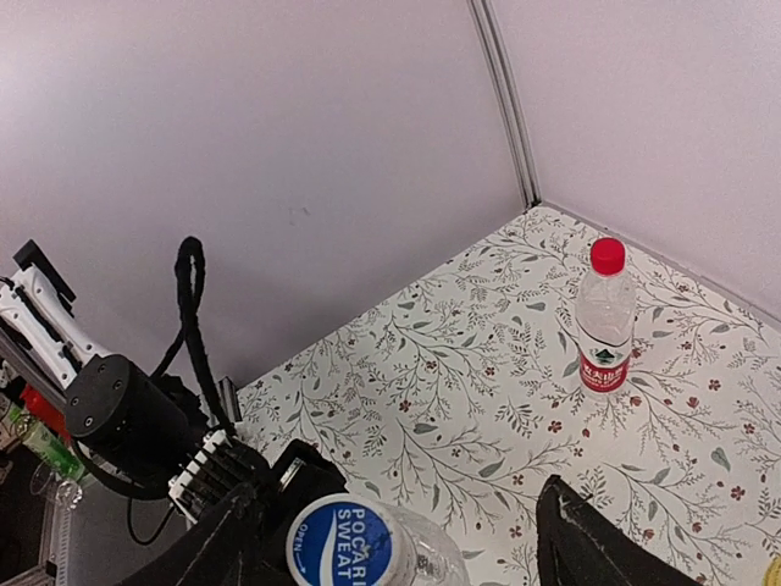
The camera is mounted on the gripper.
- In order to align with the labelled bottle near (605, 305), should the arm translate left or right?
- Right
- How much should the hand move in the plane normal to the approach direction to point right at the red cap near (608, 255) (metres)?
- 0.183 m right / 0.022 m down
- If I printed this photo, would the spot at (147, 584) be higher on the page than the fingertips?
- No
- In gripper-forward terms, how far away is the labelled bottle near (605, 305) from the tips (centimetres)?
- 24.9 cm
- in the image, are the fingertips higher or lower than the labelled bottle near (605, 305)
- Lower
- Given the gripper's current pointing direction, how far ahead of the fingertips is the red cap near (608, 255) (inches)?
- 9.5 in
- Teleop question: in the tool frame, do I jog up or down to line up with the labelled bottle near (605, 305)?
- Down
